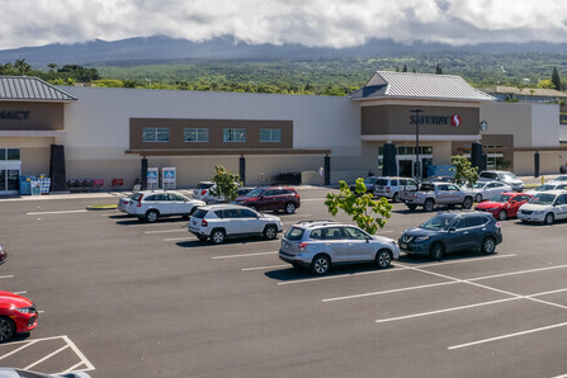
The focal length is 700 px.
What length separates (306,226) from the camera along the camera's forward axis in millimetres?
22531

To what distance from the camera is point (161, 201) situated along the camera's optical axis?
36.0 meters

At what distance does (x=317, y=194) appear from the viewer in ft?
173

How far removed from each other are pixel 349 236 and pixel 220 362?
32.3ft

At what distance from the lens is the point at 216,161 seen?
5863cm

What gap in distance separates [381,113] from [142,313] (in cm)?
4773

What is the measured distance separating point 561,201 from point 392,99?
28.2m

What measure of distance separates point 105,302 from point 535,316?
1080 cm

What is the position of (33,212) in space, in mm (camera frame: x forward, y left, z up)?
(40360, 13999, -1253)

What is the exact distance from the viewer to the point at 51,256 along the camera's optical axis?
2580 cm

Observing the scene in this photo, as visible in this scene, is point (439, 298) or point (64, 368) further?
point (439, 298)

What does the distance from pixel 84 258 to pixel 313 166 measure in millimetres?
39241

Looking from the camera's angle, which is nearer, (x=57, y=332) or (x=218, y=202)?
(x=57, y=332)

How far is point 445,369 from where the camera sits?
13006 millimetres

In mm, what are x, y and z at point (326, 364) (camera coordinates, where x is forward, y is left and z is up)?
(13407, -827, -3278)

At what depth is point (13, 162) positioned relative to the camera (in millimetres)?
51732

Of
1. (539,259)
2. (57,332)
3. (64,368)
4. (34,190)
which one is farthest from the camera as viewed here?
(34,190)

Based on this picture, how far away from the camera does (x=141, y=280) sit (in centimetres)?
2146

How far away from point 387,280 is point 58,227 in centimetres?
1874

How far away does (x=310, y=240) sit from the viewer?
72.2 feet

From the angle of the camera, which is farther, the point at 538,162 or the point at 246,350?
the point at 538,162

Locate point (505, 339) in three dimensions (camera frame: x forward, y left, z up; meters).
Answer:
(14.91, -4.73, -3.18)

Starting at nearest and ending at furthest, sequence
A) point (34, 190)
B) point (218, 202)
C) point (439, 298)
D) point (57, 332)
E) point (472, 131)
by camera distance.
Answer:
1. point (57, 332)
2. point (439, 298)
3. point (218, 202)
4. point (34, 190)
5. point (472, 131)
